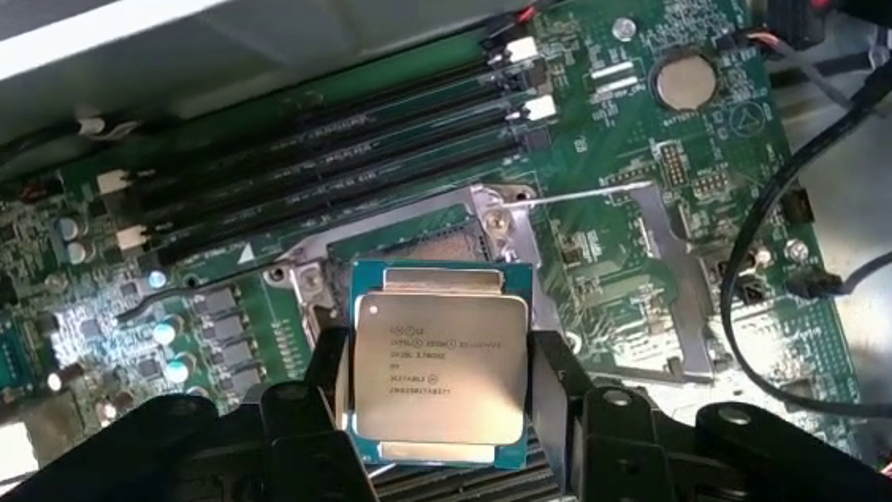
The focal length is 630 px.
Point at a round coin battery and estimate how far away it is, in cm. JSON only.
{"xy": [686, 79], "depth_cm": 21.7}
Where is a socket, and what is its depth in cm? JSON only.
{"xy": [417, 239], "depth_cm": 22.5}
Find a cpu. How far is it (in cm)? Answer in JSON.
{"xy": [439, 366], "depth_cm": 13.8}
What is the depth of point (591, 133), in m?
0.224
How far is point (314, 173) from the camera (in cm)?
22.6
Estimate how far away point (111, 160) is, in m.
0.231
